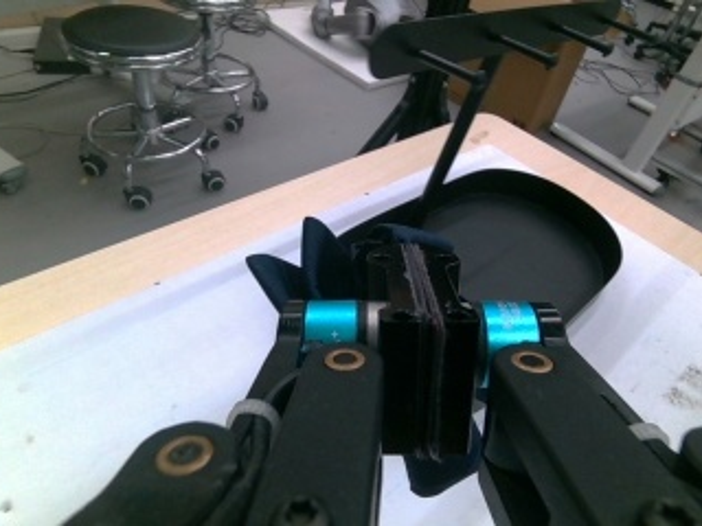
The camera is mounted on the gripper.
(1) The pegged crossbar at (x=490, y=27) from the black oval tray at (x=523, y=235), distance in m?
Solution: Roughly 0.227 metres in a straight line.
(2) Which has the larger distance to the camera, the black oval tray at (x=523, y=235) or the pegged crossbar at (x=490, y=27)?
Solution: I'd go with the black oval tray.
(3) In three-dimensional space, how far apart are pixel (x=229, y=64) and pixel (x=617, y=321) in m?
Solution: The distance is about 1.733 metres.
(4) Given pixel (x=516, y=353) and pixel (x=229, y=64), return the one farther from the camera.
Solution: It would be pixel (x=229, y=64).
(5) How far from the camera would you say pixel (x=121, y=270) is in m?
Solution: Roughly 0.362 metres from the viewpoint.
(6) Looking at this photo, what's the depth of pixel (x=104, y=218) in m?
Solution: About 1.283 metres from the camera.
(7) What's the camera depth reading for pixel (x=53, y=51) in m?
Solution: I'd estimate 1.832 metres.
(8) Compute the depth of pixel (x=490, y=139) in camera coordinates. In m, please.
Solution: Its depth is about 0.597 metres.
